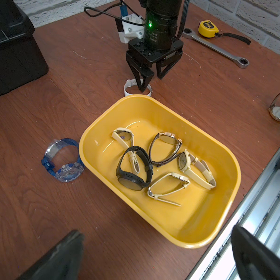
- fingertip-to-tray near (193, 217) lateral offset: Right 0.06 meters
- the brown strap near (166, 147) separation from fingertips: 0.23 meters
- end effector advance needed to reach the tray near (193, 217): 0.12 meters
